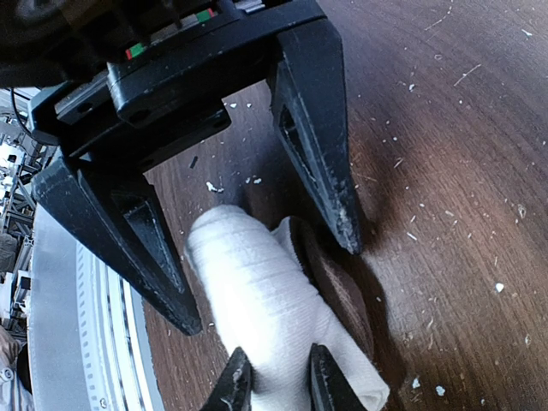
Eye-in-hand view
<question>For this image, determine the depth of point [280, 232]. Measure in centimeters. Roughly is fine.</question>
<answer>12 cm</answer>
<question>From the camera, how far is point [479, 241], in centimeters? Roughly is fine.</question>
<answer>9 cm</answer>
<question>Need depth of point [392, 279] from the camera. Measure in centimeters. Roughly is fine.</question>
<answer>10 cm</answer>
<question>If I drew a straight line from point [276, 354] to point [392, 279], how long would it be, in centimeters? Roughly is fine.</question>
<answer>5 cm</answer>
<question>How far is point [106, 192] away from point [280, 232], in centimeters? Roughly is fine.</question>
<answer>7 cm</answer>
<question>Now determine: point [276, 354] or point [451, 191], which is farther from the camera?</question>
<answer>Point [451, 191]</answer>
